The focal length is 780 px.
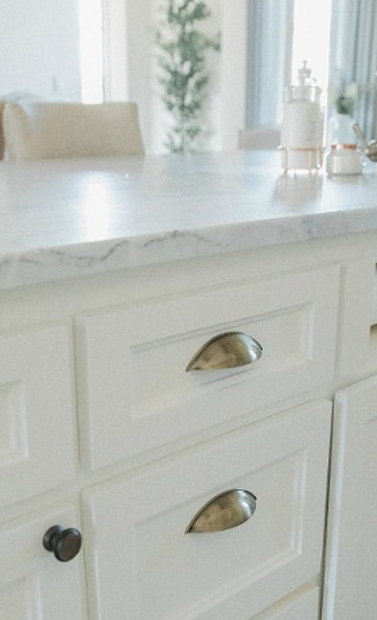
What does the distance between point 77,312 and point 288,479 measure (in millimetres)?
412

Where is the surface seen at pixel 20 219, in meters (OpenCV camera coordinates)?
(-0.17, -0.09, 0.84)

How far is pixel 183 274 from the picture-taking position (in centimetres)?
80

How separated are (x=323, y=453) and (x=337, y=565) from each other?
0.19 meters

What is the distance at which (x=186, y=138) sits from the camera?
20.1ft

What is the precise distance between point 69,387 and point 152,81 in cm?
625

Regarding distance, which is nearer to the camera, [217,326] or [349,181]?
[217,326]

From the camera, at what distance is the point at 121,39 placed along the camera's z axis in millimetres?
6632

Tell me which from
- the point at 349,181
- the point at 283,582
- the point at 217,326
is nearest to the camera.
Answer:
the point at 217,326

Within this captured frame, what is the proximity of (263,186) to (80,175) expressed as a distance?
358 millimetres

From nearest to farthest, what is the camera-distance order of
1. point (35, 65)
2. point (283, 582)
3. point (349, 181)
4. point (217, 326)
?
point (217, 326) < point (283, 582) < point (349, 181) < point (35, 65)

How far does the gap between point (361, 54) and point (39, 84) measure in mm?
1929

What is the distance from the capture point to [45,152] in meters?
2.06

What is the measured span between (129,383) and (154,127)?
6.19m

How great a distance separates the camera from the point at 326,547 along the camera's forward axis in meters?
1.07

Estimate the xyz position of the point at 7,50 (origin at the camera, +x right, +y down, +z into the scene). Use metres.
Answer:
(-1.03, -1.47, 4.91)

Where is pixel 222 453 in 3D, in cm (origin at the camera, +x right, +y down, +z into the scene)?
(4, 16, 87)

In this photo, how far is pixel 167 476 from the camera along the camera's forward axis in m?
0.81

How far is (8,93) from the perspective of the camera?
493 centimetres

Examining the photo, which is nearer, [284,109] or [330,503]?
[330,503]

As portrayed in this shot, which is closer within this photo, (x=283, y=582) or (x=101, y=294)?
(x=101, y=294)

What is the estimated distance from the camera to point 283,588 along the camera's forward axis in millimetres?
1010

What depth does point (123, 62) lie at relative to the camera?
6.65 metres
